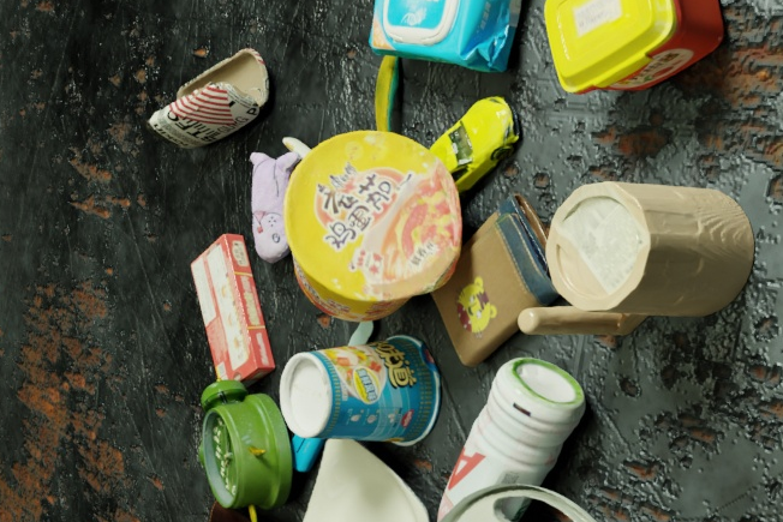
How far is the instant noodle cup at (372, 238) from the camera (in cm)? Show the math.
Opposite edges: (369, 130), (369, 321)
Real span ≈ 15.2 cm
Span in the image = 321 − 130 = 191 px
Focal length ≈ 1100 px
Depth = focal length × real span / span in the image = 1100 × 15.2 / 191 = 87.5 cm
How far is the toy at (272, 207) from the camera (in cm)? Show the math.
Opposite edges: (272, 158), (274, 263)
Real span ≈ 10.2 cm
Span in the image = √((274 − 272)² + (263 − 158)²) = 105 px
Depth = focal length × real span / span in the image = 1100 × 10.2 / 105 = 106.9 cm
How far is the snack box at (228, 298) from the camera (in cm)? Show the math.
Opposite edges: (214, 241), (248, 382)
Real span ≈ 15.2 cm
Span in the image = √((248 − 214)² + (382 − 241)²) = 145 px
Depth = focal length × real span / span in the image = 1100 × 15.2 / 145 = 115.3 cm
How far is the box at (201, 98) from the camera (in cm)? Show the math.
Opposite edges: (153, 131), (264, 61)
Real span ≈ 13.5 cm
Span in the image = √((264 − 153)² + (131 − 61)²) = 131 px
Depth = focal length × real span / span in the image = 1100 × 13.5 / 131 = 113.4 cm
